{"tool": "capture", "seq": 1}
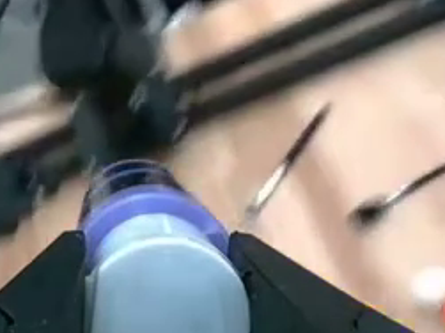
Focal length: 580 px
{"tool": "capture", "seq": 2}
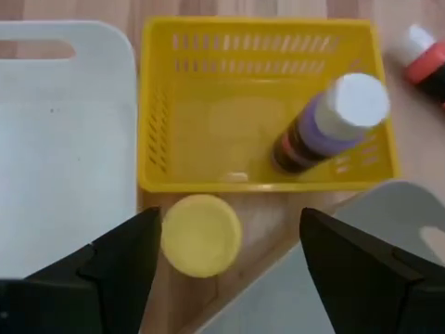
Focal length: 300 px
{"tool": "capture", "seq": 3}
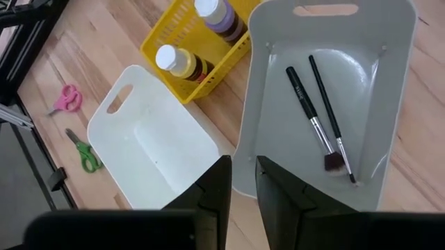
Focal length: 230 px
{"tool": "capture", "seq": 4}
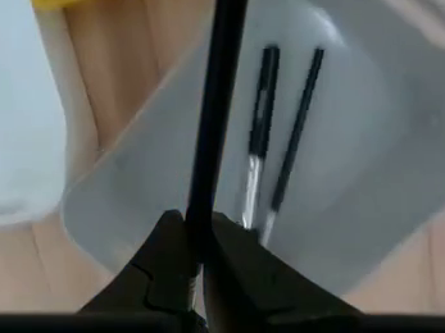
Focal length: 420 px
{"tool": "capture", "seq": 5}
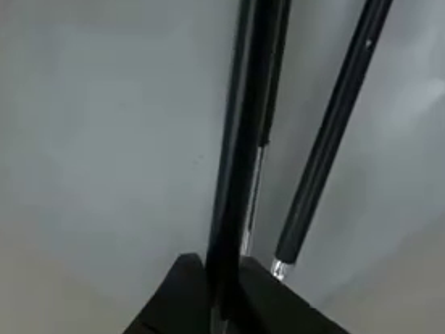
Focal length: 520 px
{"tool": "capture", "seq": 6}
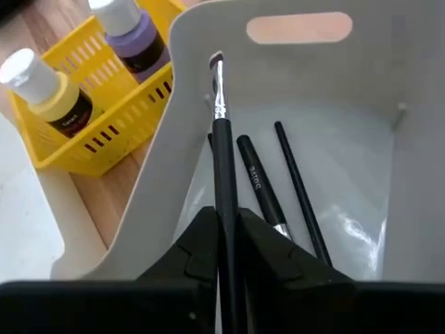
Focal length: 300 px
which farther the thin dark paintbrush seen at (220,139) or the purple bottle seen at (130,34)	The purple bottle
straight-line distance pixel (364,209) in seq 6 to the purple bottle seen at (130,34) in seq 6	179 mm
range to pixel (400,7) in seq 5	124 mm
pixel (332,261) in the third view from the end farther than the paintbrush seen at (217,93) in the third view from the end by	157 mm
